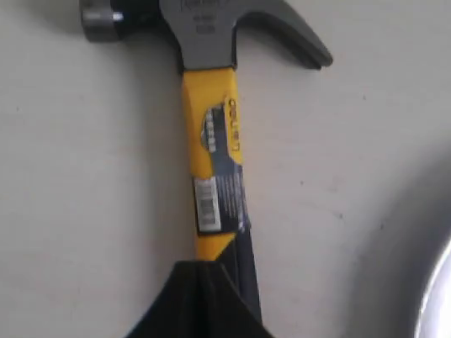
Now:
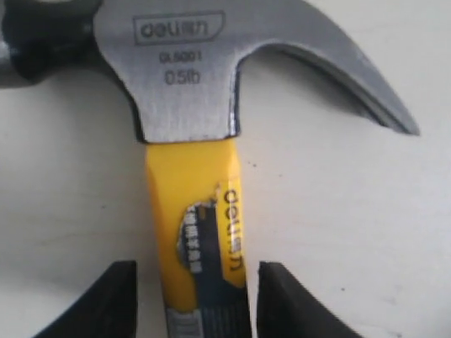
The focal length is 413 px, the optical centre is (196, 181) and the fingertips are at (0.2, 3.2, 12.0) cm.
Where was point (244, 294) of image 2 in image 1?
[241, 169]
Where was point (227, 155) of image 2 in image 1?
[229, 76]
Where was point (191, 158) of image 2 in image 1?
[209, 78]
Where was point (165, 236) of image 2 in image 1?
[194, 129]
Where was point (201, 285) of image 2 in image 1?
[215, 160]
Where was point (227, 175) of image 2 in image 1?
[230, 89]
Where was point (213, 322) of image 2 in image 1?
[222, 185]
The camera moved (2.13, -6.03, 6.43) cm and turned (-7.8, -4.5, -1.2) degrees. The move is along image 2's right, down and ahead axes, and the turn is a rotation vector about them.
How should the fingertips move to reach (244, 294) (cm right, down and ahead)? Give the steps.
Match in image 1: (241, 169)
Lens distortion: small
With the camera's turn undone = (241, 169) rotated by (7.8, 4.5, 1.2) degrees = (276, 113)
Shift in y = 113 - 294 = -181 px
Pixels from centre = 113 - 181 = -68 px
Depth = (focal length * move down - pixels from centre * move ahead) / shift = (413 * (-6.03) - (-68) * 6.43) / (-181) = (-2490.39 - (-437.24)) / (-181) = -2053.15 / (-181) = 11.3 cm
Right of the camera = (x - centre x) * depth / focal length = (244 - 196) * 11.3 / 413 = 1.3 cm
Down from the camera = (y - centre y) * depth / focal length = (294 - 181) * 11.3 / 413 = 3.1 cm
From the fingertips = (right, down, depth) - fingertips = (1.3, 3.1, 11.3) - (0.2, 3.2, 12.0) = (1.1, -0.1, -0.7) cm
Between the fingers? yes
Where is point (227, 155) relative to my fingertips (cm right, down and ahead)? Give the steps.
Match in image 1: (229, 76)
Lens distortion: small
With the camera's turn undone = (229, 76) rotated by (7.8, 4.5, 1.2) degrees = (267, 13)
Shift in y = 13 - 155 = -142 px
Pixels from centre = 13 - 181 = -168 px
Depth = (focal length * move down - pixels from centre * move ahead) / shift = (413 * (-6.03) - (-168) * 6.43) / (-142) = (-2490.39 - (-1080.24)) / (-142) = -1410.15 / (-142) = 9.9 cm
Right of the camera = (x - centre x) * depth / focal length = (227 - 196) * 9.9 / 413 = 0.7 cm
Down from the camera = (y - centre y) * depth / focal length = (155 - 181) * 9.9 / 413 = -0.6 cm
From the fingertips = (right, down, depth) - fingertips = (0.7, -0.6, 9.9) - (0.2, 3.2, 12.0) = (0.5, -3.8, -2.1) cm
Between the fingers? no
